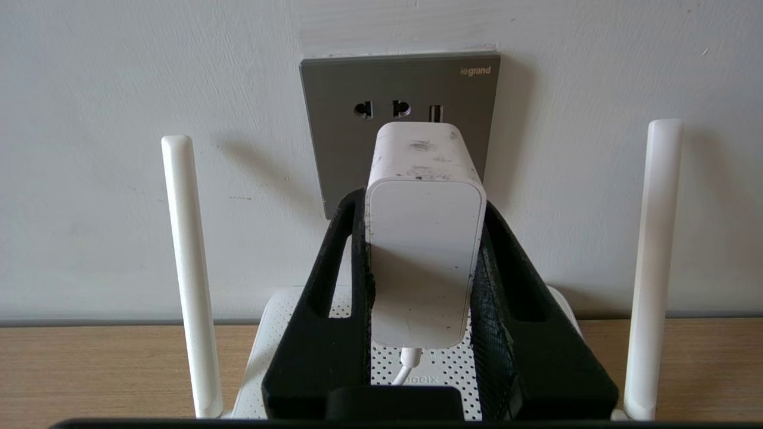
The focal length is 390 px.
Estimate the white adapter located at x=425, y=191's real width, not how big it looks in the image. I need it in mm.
About 29 mm across.
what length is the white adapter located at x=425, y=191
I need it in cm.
It's about 7.1 cm long.
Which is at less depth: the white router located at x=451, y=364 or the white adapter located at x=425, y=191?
The white adapter is nearer the lens.
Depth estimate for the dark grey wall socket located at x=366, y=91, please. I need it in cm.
It's roughly 16.2 cm from the lens.
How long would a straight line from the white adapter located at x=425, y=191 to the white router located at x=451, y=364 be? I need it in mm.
Around 173 mm.
